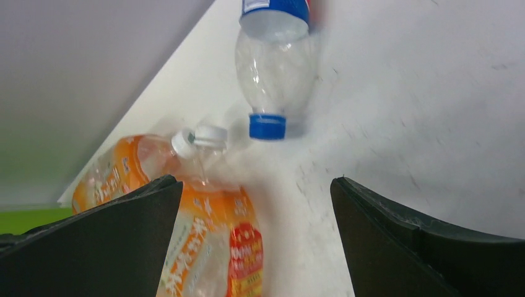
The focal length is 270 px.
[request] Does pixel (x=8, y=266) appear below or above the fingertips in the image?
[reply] Below.
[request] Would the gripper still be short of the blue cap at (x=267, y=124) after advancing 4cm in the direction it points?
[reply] Yes.
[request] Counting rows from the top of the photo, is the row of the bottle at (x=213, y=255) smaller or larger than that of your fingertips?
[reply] Larger.
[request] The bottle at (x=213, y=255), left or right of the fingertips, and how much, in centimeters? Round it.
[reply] Left: 4cm.
